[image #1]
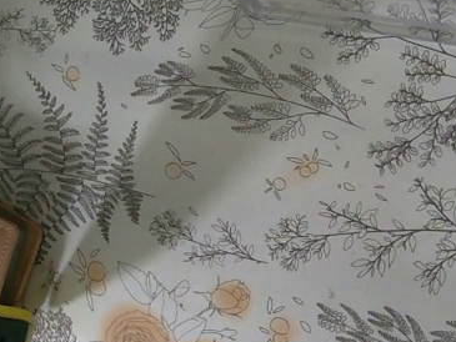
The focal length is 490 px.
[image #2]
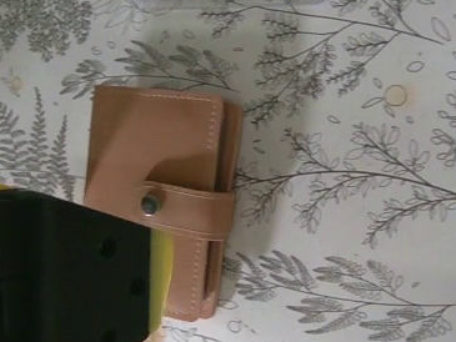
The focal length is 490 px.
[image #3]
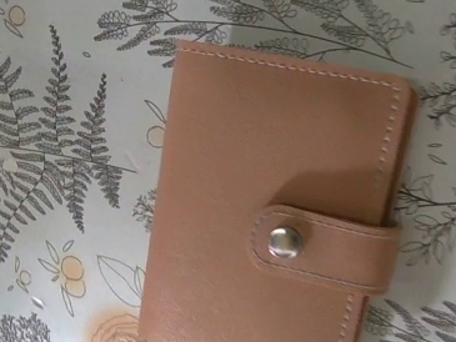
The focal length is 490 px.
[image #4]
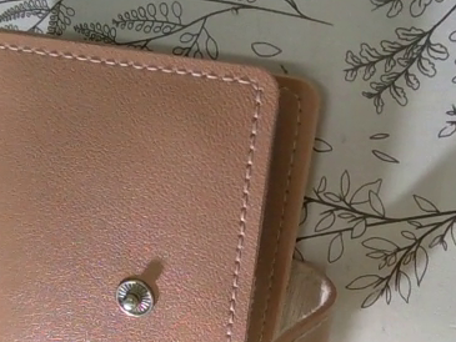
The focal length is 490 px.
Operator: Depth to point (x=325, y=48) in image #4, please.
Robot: 102 mm.
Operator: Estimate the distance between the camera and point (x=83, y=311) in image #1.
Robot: 254 mm.
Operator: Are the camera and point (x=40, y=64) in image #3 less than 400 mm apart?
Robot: Yes.
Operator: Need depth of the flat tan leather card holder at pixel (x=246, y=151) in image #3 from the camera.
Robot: 146 mm.
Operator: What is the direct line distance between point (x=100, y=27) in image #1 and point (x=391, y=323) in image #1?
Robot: 195 mm.
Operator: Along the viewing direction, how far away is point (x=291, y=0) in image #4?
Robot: 102 mm.
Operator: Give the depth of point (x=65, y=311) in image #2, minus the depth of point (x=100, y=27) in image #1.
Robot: -116 mm.
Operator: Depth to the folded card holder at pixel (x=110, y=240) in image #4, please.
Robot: 108 mm.
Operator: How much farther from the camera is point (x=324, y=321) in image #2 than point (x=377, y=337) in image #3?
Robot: 50 mm.
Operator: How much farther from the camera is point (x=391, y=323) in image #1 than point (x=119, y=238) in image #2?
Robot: 53 mm.
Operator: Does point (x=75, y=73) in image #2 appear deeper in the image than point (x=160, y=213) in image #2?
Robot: Yes.
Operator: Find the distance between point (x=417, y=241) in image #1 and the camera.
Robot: 195 mm.
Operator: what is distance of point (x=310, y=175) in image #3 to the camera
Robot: 142 mm.
